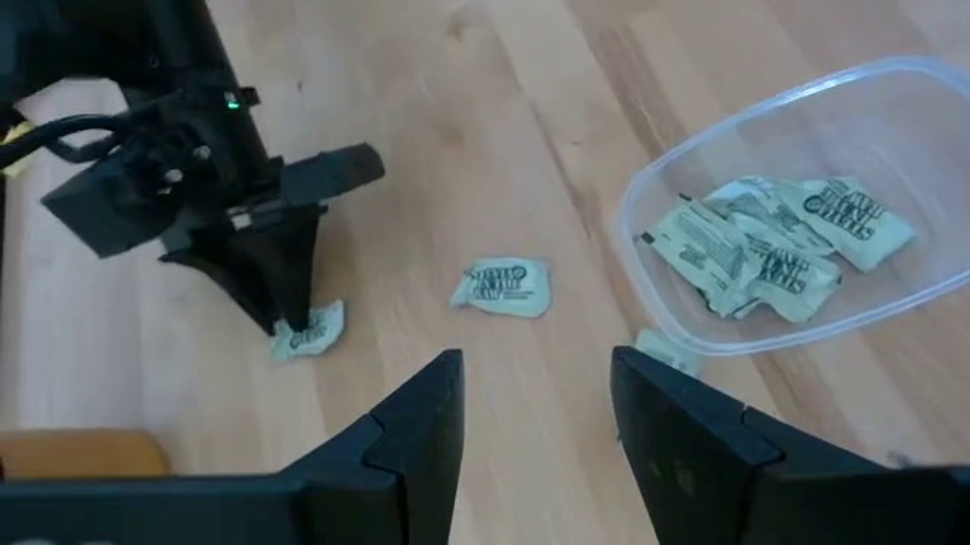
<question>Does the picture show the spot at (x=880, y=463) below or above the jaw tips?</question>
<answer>below</answer>
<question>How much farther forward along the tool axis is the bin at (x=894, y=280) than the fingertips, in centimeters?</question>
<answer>11.1</answer>
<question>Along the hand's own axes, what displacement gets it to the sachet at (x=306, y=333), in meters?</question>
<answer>0.128 to the left, 0.085 down and 0.187 forward</answer>
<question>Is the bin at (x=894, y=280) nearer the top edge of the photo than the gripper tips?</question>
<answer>yes</answer>
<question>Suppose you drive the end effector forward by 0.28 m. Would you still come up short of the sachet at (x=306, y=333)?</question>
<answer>no</answer>
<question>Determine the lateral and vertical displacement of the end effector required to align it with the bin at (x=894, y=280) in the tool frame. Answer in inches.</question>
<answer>6.8 to the right and 0.8 down</answer>
